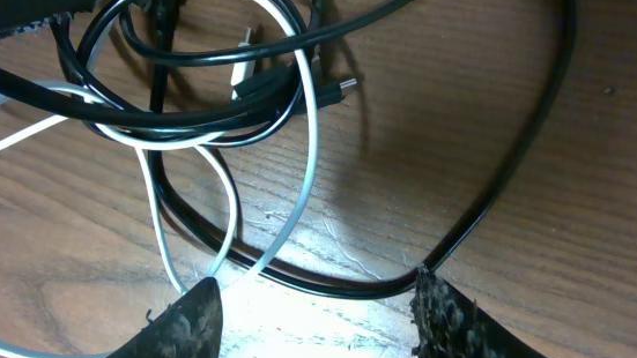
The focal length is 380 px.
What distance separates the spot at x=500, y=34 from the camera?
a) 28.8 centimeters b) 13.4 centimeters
b
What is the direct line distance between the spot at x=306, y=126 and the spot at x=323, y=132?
0.7 centimeters.
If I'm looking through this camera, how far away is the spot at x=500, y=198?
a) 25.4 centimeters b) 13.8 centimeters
b
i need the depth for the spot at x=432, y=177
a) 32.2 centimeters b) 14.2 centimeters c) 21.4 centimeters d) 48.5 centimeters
b
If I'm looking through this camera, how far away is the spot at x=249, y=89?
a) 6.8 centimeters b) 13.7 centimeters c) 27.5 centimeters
b
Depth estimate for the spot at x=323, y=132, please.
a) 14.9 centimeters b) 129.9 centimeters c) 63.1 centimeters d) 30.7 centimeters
a
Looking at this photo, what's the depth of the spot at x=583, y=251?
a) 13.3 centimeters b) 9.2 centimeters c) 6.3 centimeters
a
